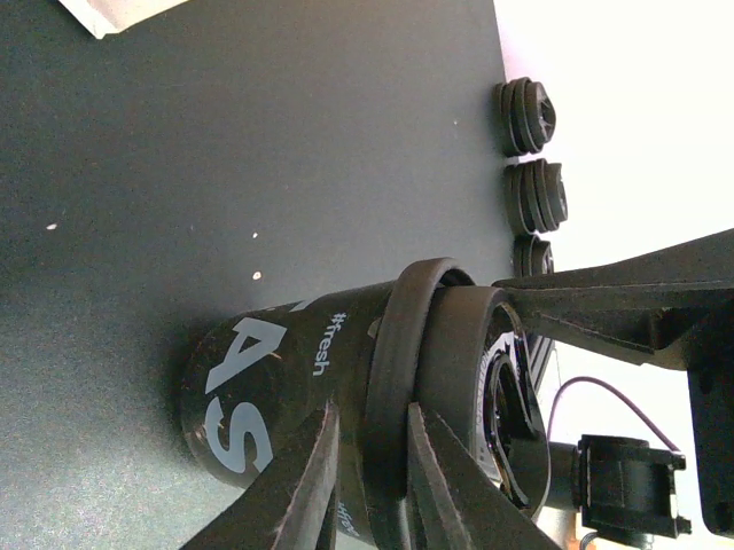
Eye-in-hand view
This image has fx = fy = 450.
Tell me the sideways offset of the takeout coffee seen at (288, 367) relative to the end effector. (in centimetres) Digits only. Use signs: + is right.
-2.2
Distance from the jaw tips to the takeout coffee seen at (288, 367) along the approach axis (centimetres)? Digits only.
2.4
